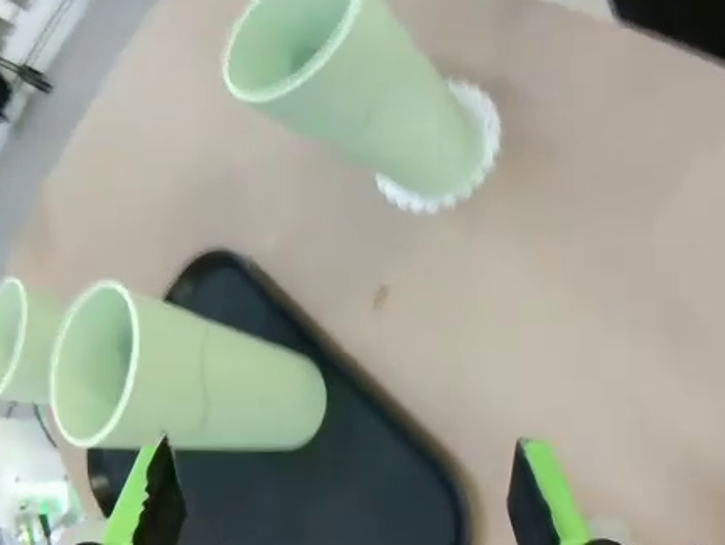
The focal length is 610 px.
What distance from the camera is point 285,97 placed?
266 mm

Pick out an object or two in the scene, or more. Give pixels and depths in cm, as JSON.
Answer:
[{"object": "tall mint-green plastic tumbler", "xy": [359, 85], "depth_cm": 27.5}, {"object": "lacy white paper coaster", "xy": [432, 196], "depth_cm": 39.0}]

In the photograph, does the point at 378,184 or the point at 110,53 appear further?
the point at 110,53

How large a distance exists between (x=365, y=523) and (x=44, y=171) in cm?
323.1

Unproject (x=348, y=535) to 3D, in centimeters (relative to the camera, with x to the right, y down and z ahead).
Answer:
(-0.8, 16.2, 35.4)

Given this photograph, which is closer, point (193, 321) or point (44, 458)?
point (193, 321)

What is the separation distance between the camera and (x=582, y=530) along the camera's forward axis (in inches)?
3.99

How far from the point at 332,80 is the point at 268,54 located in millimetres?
72

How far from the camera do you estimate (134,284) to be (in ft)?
1.865

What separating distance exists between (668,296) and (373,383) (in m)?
0.185

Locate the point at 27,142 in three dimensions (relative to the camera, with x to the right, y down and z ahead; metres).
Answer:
(-2.044, -0.814, 3.314)

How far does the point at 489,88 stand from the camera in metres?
0.396

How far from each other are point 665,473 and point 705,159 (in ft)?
0.551

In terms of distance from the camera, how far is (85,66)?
3.120 m

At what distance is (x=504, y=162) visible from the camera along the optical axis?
372mm

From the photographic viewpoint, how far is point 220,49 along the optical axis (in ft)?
2.001

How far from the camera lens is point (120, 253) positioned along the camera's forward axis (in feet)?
1.969

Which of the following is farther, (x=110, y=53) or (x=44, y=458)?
(x=110, y=53)
